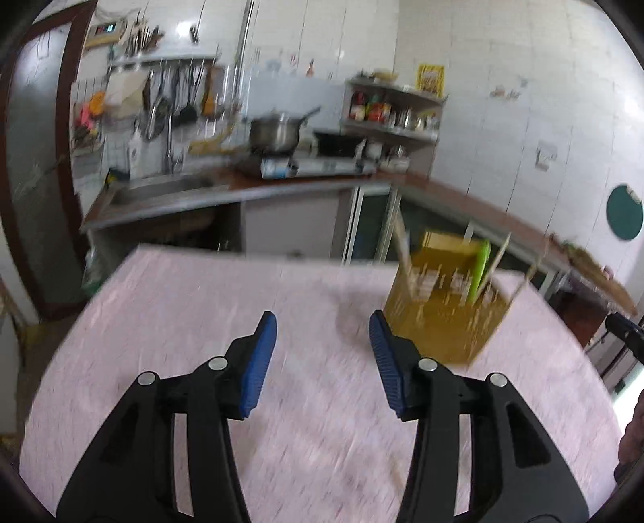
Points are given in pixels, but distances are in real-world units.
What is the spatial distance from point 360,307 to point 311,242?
914 millimetres

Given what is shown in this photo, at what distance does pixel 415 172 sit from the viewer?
1.814m

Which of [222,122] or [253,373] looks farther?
[222,122]

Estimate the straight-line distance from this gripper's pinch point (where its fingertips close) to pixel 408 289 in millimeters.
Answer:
169

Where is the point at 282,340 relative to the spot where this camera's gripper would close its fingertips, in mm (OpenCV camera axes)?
(-54, 79, 194)

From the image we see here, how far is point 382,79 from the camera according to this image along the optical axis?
134.0cm

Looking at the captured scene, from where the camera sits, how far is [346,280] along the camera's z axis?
468 mm

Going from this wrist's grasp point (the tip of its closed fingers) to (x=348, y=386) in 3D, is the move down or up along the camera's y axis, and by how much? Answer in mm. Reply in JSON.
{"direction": "down", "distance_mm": 125}

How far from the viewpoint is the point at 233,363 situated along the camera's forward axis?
79 millimetres

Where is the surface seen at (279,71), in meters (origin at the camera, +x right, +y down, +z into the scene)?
(-0.254, -1.125, 1.172)

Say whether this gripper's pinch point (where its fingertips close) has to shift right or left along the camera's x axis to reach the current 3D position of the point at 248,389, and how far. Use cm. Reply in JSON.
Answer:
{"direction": "left", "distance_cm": 2.4}

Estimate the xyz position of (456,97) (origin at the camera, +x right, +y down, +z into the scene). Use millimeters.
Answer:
(992, -1178, 1340)

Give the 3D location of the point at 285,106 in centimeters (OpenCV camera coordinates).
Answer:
(-22.3, -94.1, 133.2)

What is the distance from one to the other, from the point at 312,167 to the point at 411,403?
3.653ft

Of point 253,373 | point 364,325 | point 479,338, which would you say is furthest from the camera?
point 364,325

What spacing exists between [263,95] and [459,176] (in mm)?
1442

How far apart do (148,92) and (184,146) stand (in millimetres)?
376

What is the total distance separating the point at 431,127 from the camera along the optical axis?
59.83 inches

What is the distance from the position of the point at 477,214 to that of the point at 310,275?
3.454 ft

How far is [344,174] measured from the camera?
4.017 feet

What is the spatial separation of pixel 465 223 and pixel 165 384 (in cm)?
130.9

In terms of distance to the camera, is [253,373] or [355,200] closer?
[253,373]

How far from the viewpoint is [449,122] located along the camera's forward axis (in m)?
1.462

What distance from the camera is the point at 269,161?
3.107ft

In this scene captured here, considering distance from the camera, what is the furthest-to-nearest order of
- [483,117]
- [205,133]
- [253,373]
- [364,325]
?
[483,117] > [205,133] > [364,325] > [253,373]

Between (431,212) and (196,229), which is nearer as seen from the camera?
(196,229)

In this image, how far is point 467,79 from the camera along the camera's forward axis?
1.211 meters
